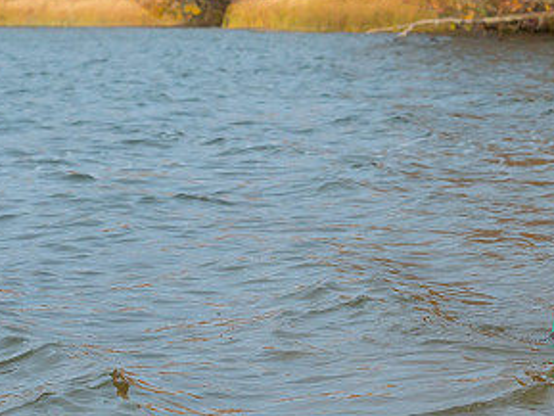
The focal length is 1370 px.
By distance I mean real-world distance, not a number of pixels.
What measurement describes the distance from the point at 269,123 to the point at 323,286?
34.9 ft

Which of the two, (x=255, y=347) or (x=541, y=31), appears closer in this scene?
(x=255, y=347)

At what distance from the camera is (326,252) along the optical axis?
8.85m

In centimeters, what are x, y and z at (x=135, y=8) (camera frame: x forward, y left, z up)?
(7030, 708, 1007)

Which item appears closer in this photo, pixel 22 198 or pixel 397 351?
pixel 397 351

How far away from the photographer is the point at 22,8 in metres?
79.3

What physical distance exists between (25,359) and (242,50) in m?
32.5

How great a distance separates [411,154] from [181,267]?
18.0ft

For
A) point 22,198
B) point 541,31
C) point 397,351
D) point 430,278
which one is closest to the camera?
point 397,351

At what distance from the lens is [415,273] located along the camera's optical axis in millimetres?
7995

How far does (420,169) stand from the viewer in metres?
12.6

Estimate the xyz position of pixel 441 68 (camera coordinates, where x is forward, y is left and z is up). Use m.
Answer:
(26.32, -3.18, 2.71)

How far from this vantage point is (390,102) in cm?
1986

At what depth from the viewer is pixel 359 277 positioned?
787cm

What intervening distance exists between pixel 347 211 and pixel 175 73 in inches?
790

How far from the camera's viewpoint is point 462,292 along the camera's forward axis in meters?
7.42

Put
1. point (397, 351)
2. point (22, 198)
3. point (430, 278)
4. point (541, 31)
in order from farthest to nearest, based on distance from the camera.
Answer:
point (541, 31), point (22, 198), point (430, 278), point (397, 351)

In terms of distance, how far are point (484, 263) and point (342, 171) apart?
4838 mm

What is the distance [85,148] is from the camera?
16321 mm

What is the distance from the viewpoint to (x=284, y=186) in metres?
12.2

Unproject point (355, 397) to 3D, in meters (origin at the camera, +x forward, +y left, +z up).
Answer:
(5.56, -0.32, -0.77)

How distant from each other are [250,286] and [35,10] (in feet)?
238
